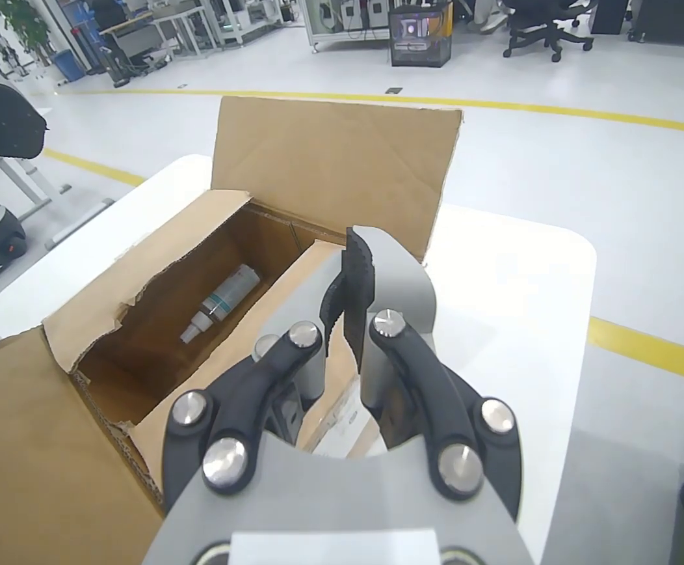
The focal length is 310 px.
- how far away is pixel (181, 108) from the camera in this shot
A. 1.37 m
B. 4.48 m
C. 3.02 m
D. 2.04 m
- C. 3.02 m
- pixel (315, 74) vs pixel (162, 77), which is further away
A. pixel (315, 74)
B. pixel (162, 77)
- B. pixel (162, 77)
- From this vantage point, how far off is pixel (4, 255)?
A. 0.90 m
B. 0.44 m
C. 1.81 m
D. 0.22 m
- C. 1.81 m
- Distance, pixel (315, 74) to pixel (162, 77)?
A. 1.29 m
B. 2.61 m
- B. 2.61 m
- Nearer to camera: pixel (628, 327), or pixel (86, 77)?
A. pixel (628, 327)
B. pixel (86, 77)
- A. pixel (628, 327)
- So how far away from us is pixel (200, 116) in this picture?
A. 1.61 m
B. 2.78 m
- B. 2.78 m
